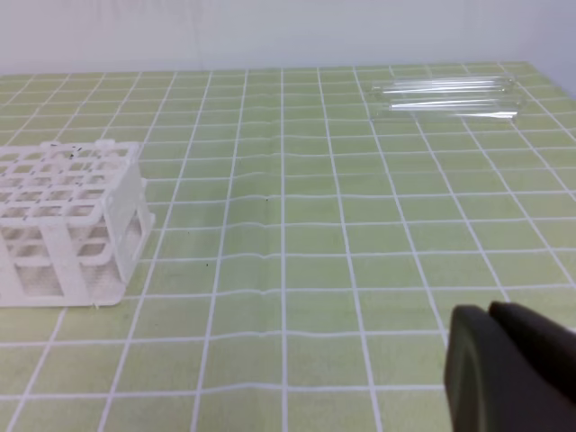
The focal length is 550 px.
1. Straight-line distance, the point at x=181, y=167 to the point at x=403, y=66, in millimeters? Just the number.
379
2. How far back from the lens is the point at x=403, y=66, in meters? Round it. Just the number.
0.74
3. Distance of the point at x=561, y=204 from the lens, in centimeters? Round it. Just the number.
45
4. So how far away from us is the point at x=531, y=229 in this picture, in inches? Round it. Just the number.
17
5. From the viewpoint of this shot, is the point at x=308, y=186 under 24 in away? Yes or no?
yes
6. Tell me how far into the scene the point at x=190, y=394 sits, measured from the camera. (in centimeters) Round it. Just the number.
30
